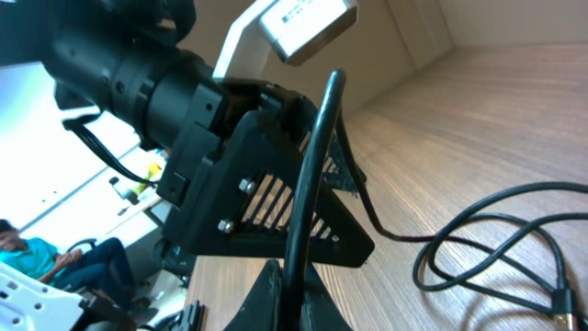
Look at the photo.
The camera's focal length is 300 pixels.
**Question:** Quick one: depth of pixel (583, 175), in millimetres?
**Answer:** 296 millimetres

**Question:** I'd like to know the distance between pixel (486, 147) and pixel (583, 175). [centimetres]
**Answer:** 11.8 centimetres

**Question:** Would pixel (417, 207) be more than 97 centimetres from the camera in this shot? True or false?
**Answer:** false

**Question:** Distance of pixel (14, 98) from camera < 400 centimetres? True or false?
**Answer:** true

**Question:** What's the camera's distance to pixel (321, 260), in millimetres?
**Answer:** 129 millimetres

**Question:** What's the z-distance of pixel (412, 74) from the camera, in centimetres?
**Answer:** 77.1 centimetres

